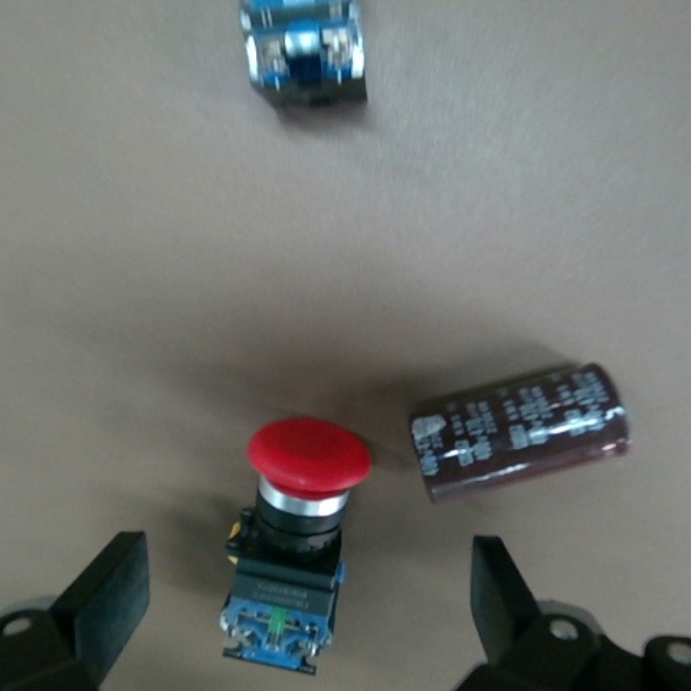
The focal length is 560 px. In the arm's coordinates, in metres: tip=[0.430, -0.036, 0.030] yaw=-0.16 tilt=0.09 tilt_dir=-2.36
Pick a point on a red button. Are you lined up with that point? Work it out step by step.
Red button: at (308, 457)
Where the gripper would land: (317, 539)
Offset right in the picture ~ -0.002 m
Offset up in the picture ~ 0.027 m
Picture right, in the arm's axes = (cos(yaw), sin(yaw)) = (cos(-0.16), sin(-0.16)) = (0.987, -0.159)
Picture up, in the arm's axes = (-sin(yaw), cos(yaw)) = (0.159, 0.987)
Move = offset right * picture right + offset up * picture up = -0.002 * (0.987, -0.159) + 0.027 * (0.159, 0.987) = (0.002, 0.027) m
Target = tip + move = (0.430, -0.036) + (0.002, 0.027) = (0.432, -0.009) m
Distance to move = sqrt(0.002**2 + 0.027**2) = 0.027 m
Lined up (within 0.02 m)? 0.027 >= 0.02, so no
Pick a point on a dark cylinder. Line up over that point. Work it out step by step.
Dark cylinder: at (510, 431)
Where the gripper would land: (317, 539)
Offset right in the picture ~ 0.057 m
Offset up in the picture ~ 0.035 m
Picture right, in the arm's axes = (cos(yaw), sin(yaw)) = (cos(-0.16), sin(-0.16)) = (0.987, -0.159)
Picture up, in the arm's axes = (-sin(yaw), cos(yaw)) = (0.159, 0.987)
Move = offset right * picture right + offset up * picture up = 0.057 * (0.987, -0.159) + 0.035 * (0.159, 0.987) = (0.062, 0.025) m
Target = tip + move = (0.430, -0.036) + (0.062, 0.025) = (0.492, -0.011) m
Distance to move = sqrt(0.062**2 + 0.025**2) = 0.067 m
Lined up before moving (within 0.02 m)? 0.067 >= 0.02, so no
